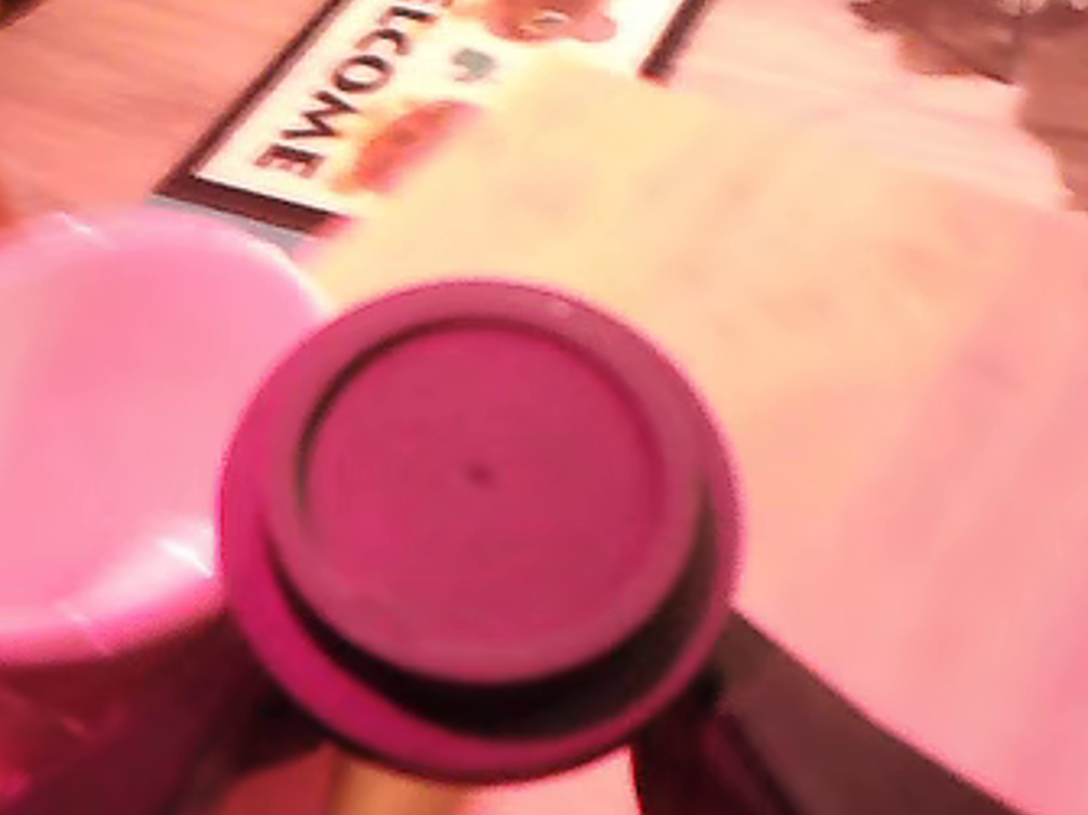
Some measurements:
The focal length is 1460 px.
Looking at this photo, what's the depth of the dark capsule?
9.6 cm.
The dark capsule: how wide?
3.5 cm.
